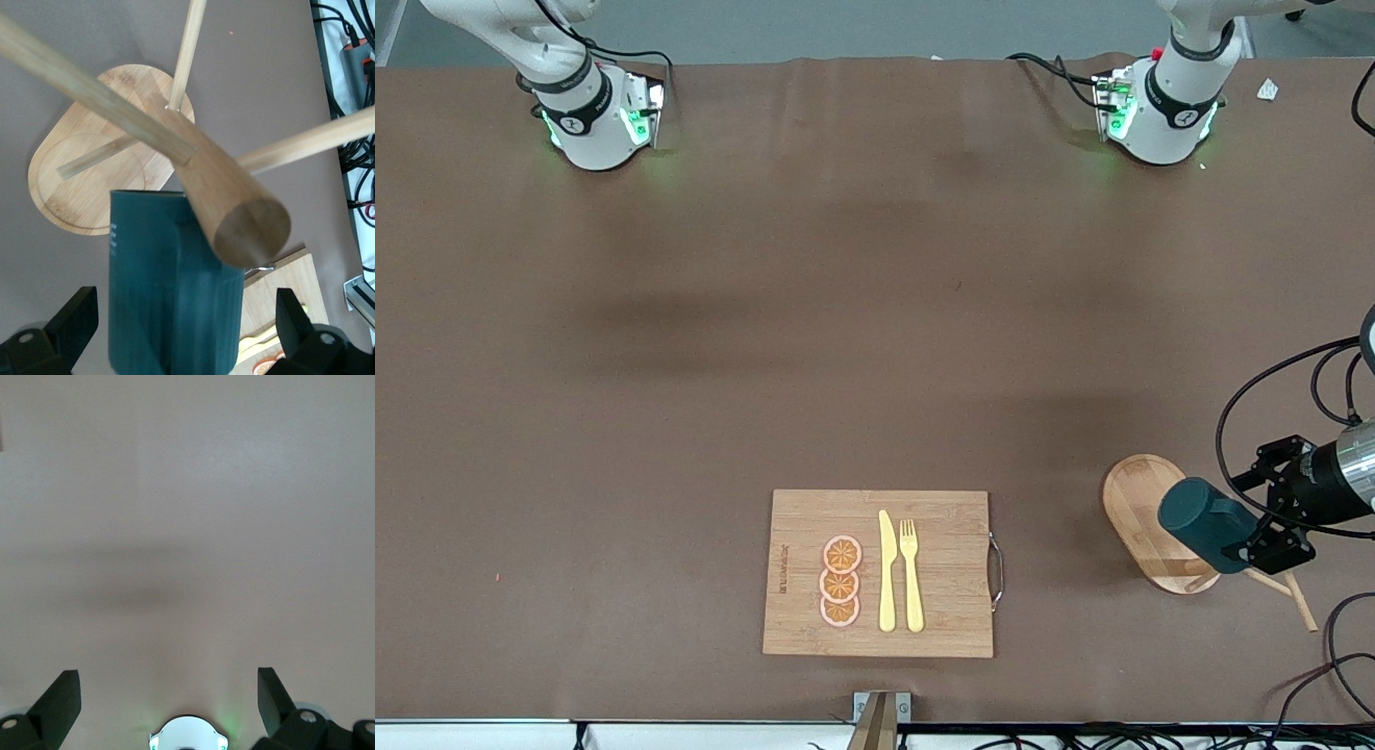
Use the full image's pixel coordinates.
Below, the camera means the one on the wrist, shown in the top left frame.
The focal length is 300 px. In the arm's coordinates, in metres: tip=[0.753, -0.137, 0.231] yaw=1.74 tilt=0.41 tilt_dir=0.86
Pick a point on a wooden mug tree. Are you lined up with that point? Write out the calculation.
Wooden mug tree: at (211, 183)
Spot straight below the gripper: (186, 305)
Error right in the image ≈ 0.003 m
Error up in the image ≈ 0.085 m
Image right, in the arm's axes = (cos(yaw), sin(yaw)) = (cos(1.74), sin(1.74)) = (-0.168, 0.986)
Image up, in the arm's axes = (-sin(yaw), cos(yaw)) = (-0.986, -0.168)
Move = error right · image right + error up · image up = 0.003 · (-0.168, 0.986) + 0.085 · (-0.986, -0.168) = (-0.084, -0.011) m
Goal = tip + move = (0.753, -0.137) + (-0.084, -0.011) = (0.669, -0.148) m
Distance to move = √((-0.084)² + (-0.011)²) = 0.085 m
Lined up (within 0.02 m)? 0.085 ≥ 0.02, so no
